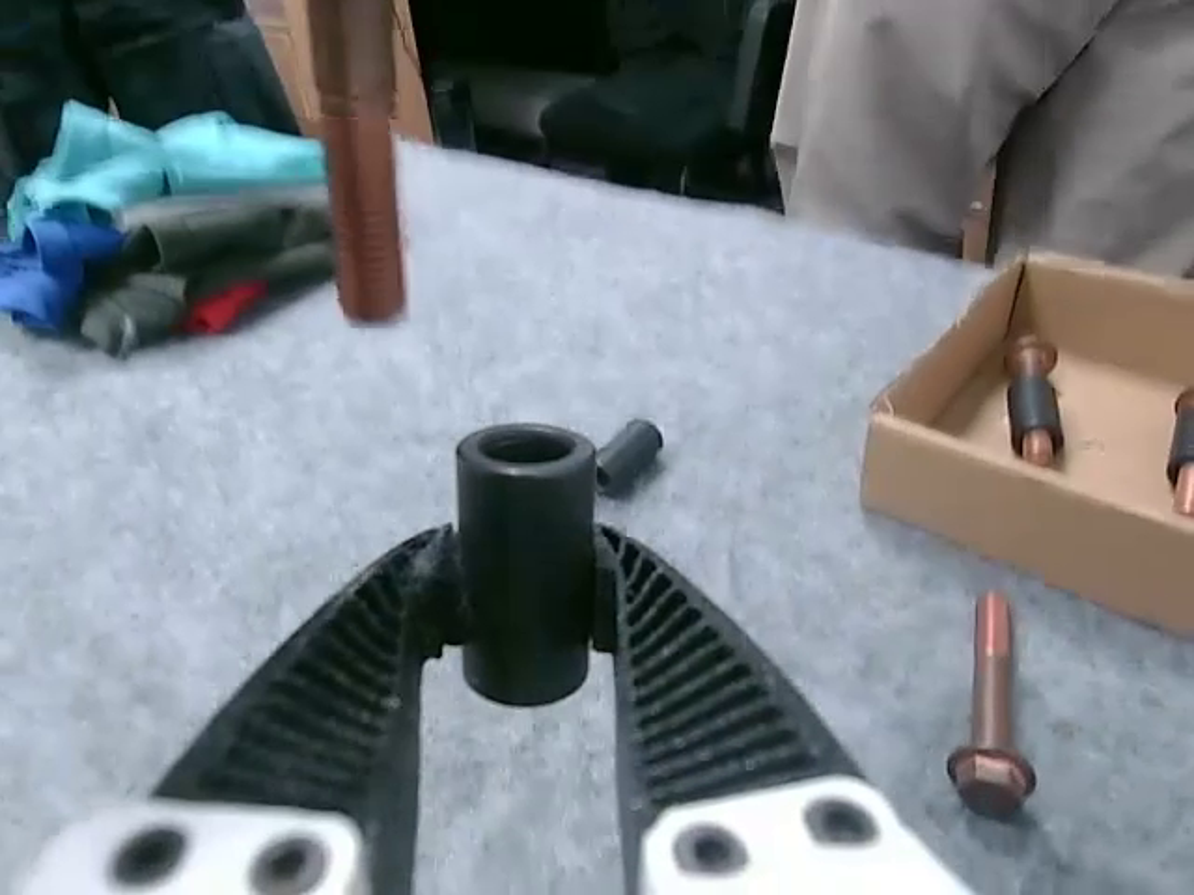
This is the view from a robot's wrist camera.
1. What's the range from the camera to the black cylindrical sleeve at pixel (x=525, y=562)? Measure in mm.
The distance from the camera to the black cylindrical sleeve at pixel (x=525, y=562) is 114 millimetres.
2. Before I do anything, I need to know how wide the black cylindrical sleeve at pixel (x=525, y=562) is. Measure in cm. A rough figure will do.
Edge to edge, the black cylindrical sleeve at pixel (x=525, y=562) spans 2 centimetres.
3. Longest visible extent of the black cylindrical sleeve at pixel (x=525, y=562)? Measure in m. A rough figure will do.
Tip to tip, the black cylindrical sleeve at pixel (x=525, y=562) measures about 0.04 metres.
